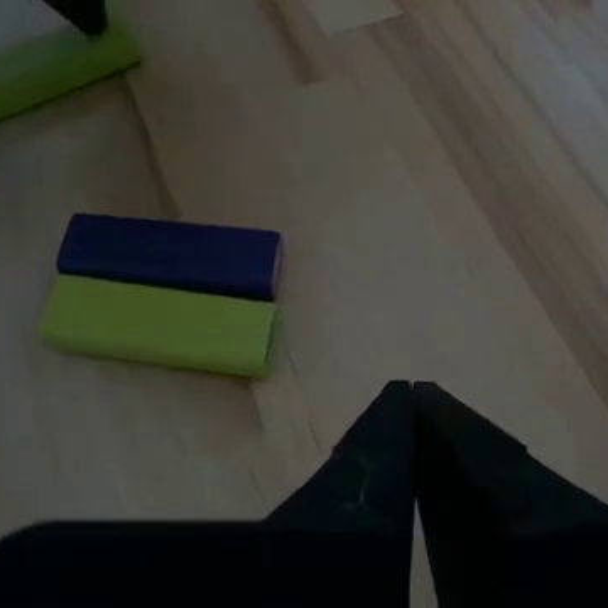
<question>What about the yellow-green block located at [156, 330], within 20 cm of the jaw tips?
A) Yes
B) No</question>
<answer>A) Yes</answer>
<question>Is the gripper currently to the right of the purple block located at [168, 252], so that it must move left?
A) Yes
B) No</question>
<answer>A) Yes</answer>
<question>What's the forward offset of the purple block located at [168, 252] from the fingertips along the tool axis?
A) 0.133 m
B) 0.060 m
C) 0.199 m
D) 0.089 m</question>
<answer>D) 0.089 m</answer>
